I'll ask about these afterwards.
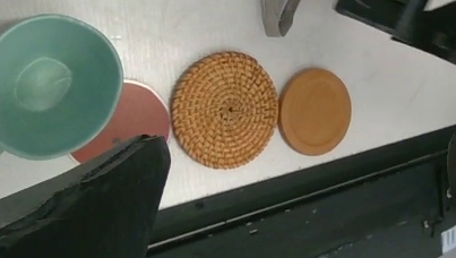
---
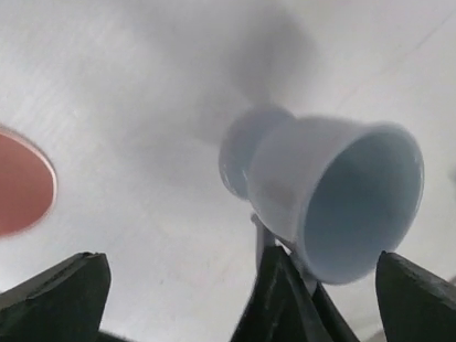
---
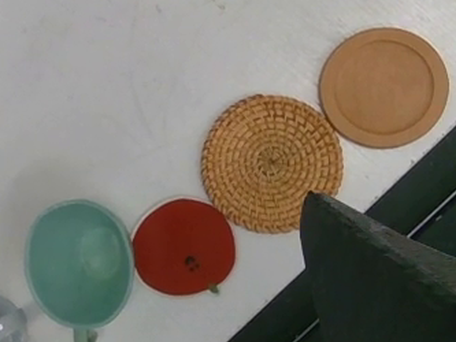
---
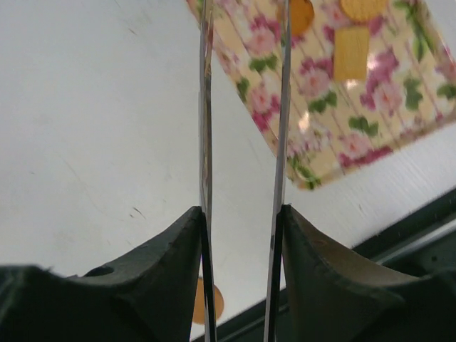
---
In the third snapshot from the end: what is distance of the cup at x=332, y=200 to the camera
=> Looks like 277 millimeters.
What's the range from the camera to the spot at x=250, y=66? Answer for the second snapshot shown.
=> The camera is 330 millimeters from the spot at x=250, y=66.
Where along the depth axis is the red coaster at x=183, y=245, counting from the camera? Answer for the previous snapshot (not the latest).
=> The depth is 488 millimeters.
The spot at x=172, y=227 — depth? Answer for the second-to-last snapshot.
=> It's roughly 488 millimeters from the lens.
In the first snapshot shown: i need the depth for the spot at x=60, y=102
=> Somewhere near 394 millimeters.
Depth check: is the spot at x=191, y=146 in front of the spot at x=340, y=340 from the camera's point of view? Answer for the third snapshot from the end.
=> No.
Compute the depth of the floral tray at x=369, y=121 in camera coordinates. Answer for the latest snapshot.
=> I'd estimate 350 millimeters.
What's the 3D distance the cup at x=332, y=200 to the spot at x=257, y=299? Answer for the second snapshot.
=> 73 millimeters or so.
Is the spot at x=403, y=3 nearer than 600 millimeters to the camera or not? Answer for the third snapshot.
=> Yes.
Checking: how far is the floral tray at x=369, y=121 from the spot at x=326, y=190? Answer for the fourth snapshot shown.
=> Just about 100 millimeters.
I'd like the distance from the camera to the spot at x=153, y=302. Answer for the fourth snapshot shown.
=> Roughly 67 millimeters.
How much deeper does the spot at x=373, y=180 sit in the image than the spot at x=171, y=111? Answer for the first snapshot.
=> The spot at x=373, y=180 is farther by 121 millimeters.
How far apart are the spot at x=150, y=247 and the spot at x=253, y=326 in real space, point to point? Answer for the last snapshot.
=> Roughly 473 millimeters.
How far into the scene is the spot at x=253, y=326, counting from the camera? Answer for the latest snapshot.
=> Somewhere near 500 millimeters.
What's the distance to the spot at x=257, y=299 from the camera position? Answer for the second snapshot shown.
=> Its depth is about 252 millimeters.
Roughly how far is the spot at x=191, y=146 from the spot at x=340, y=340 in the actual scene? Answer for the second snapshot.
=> About 173 millimeters apart.
